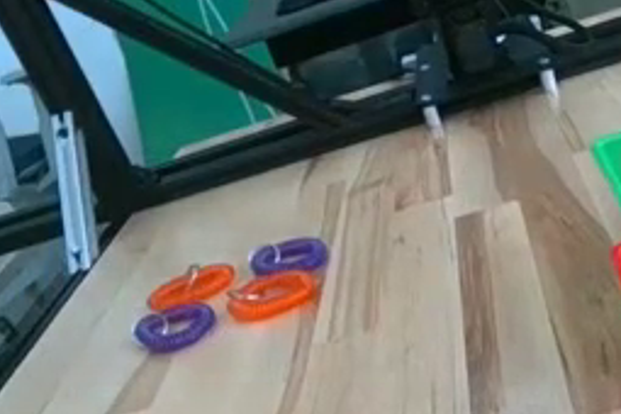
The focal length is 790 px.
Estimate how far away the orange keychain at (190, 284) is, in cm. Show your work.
Physical size ≈ 6.6 cm
Edges: (149, 294), (235, 274)
Apparent size = √((235 - 149)² + (294 - 274)²) = 88 px
Distance = focal length × physical size / apparent size = 790 × 6.6 / 88 = 59.2 cm
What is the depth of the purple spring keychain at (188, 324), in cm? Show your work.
Physical size ≈ 5.3 cm
Edges: (139, 341), (215, 315)
Apparent size = √((215 - 139)² + (341 - 315)²) = 80 px
Distance = focal length × physical size / apparent size = 790 × 5.3 / 80 = 52.3 cm
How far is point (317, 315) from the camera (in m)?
0.48
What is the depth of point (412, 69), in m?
0.76
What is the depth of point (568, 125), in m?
0.61
